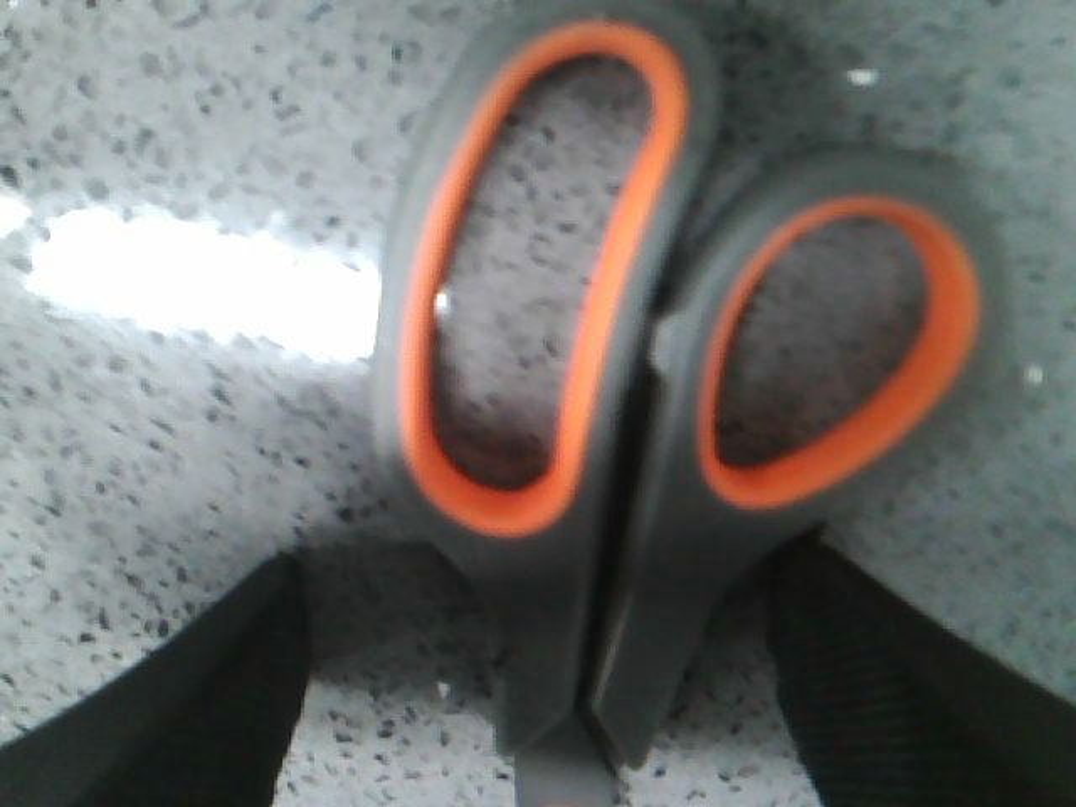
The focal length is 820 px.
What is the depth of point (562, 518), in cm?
11.2
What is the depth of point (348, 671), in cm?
12.6
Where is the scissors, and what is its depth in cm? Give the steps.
Position in the image: (599, 564)
Endpoints: (386, 261), (825, 512)
Size in the image = sqrt((825 - 386)**2 + (512 - 261)**2) = 506 px
Actual size ~ 6.8 cm
Depth = focal length * actual size / size in the image = 820 * 6.8 / 506 = 11.0 cm
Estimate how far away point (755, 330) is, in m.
0.116
